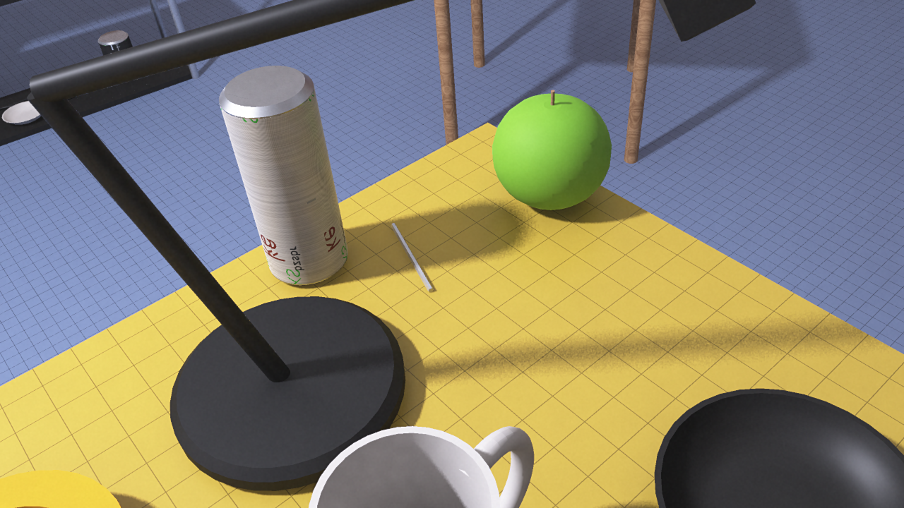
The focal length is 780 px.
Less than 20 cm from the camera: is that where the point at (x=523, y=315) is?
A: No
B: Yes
A
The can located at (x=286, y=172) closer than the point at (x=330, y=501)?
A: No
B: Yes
A
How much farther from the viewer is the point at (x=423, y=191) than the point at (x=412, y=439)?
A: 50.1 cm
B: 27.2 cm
B
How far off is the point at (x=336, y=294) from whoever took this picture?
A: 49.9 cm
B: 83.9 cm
A
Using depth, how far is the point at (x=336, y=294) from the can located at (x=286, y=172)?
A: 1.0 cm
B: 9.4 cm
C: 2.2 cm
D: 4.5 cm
B
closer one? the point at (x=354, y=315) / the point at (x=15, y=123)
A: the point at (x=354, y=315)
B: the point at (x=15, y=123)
A
